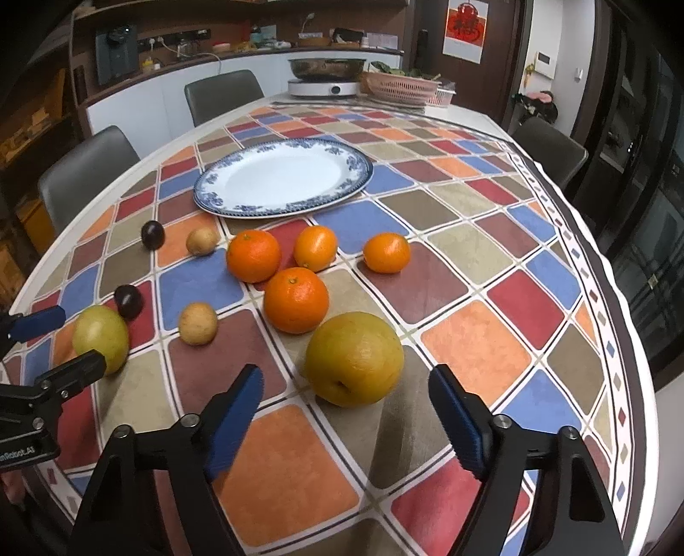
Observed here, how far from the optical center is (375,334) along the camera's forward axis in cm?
11.8

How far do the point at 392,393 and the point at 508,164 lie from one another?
51.2 cm

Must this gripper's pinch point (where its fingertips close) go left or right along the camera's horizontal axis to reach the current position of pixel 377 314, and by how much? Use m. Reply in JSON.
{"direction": "right", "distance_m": 0.020}

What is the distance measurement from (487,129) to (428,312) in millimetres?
783

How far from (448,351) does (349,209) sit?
16.4 cm

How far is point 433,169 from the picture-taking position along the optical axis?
0.337 meters

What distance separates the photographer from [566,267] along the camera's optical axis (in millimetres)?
228

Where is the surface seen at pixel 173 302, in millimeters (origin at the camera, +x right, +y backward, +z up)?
(-135, -174, -6)

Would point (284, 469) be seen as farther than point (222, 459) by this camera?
Yes

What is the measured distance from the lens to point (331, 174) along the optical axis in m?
0.294

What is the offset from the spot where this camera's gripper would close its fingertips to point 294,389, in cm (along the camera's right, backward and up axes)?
(-3.0, -1.3, -1.7)

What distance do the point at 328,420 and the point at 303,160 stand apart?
318 mm

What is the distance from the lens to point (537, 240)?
0.827 feet

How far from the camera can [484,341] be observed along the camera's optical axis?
0.546 ft

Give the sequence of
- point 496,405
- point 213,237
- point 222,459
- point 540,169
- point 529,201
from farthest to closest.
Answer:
point 540,169
point 529,201
point 213,237
point 496,405
point 222,459

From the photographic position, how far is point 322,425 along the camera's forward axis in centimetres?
13.0

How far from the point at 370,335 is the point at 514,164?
548 mm

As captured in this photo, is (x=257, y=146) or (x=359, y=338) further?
(x=257, y=146)

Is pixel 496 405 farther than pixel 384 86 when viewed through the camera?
No

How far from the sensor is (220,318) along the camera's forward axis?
6.64 inches

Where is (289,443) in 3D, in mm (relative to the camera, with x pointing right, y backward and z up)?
(-30, -122, -79)

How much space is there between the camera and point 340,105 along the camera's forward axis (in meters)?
0.595

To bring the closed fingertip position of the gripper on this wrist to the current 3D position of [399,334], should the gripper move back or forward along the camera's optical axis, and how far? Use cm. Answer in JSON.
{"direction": "forward", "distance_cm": 3.9}

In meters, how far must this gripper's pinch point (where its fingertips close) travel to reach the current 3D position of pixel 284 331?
0.049

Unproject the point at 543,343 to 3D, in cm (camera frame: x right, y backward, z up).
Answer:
(15.9, -16.6, -3.9)

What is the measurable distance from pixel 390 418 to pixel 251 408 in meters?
0.078

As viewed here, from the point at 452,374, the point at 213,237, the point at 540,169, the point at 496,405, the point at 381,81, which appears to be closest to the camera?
the point at 452,374
